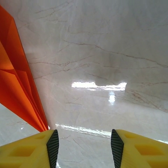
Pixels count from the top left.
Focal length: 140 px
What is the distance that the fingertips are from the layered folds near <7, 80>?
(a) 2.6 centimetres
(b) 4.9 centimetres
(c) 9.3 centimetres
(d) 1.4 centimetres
(c)
